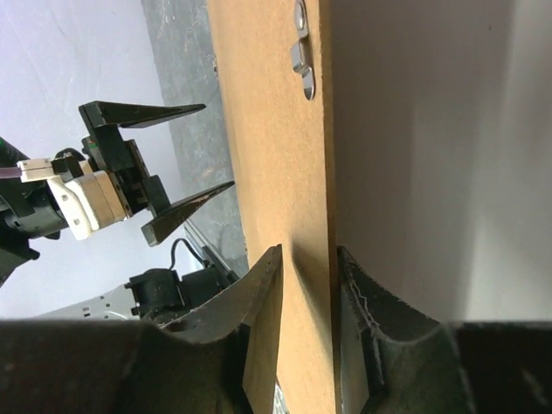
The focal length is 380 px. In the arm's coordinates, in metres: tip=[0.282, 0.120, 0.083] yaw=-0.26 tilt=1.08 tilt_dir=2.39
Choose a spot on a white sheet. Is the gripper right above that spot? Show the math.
White sheet: at (466, 157)
Where the gripper would land: (441, 209)
Offset right in the picture ≈ 0.010 m
Offset up in the picture ≈ 0.029 m
Picture right, in the arm's axes = (cos(yaw), sin(yaw)) = (cos(-0.26), sin(-0.26)) = (0.966, -0.257)
Picture up, in the arm's axes = (-sin(yaw), cos(yaw)) = (0.257, 0.966)
Move = offset right × picture right + offset up × picture up = 0.010 × (0.966, -0.257) + 0.029 × (0.257, 0.966) = (0.017, 0.025) m
Goal = tip + move = (0.282, 0.120) + (0.017, 0.025) = (0.299, 0.145) m
Length of the move = √(0.017² + 0.025²) = 0.030 m
Lined up (within 0.02 m)? 0.030 ≥ 0.02, so no
